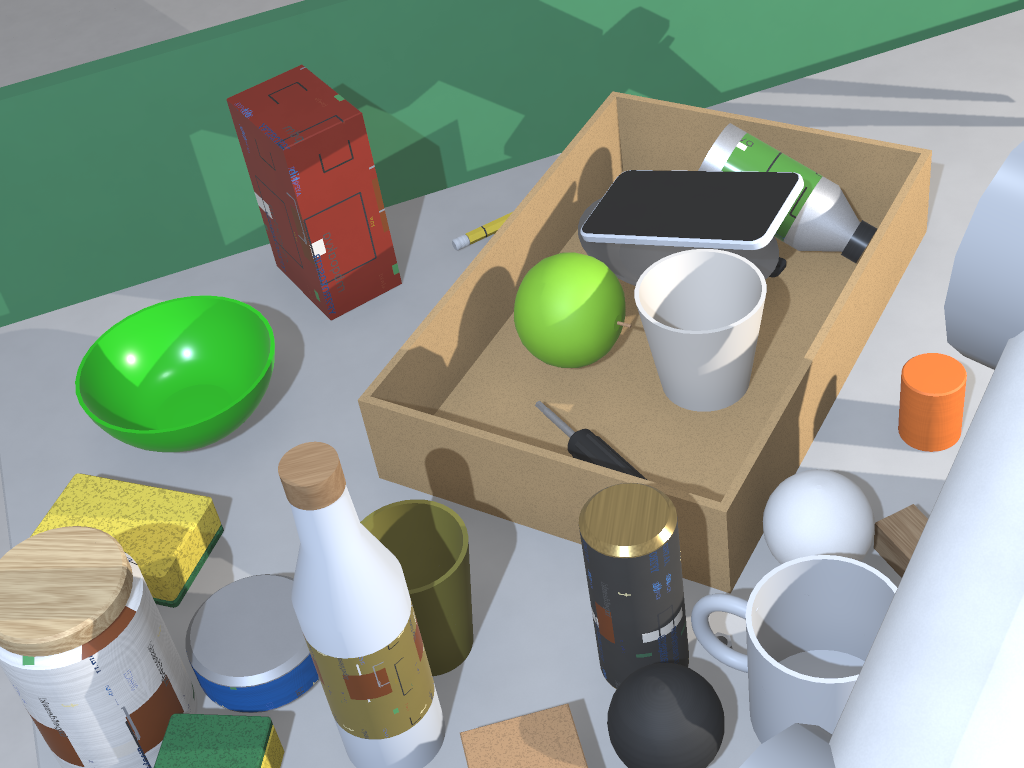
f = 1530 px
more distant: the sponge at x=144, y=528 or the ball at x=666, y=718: The sponge.
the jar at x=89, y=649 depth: 82 cm.
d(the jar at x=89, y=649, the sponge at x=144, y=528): 19 cm.
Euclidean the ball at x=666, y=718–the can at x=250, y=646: 26 cm.
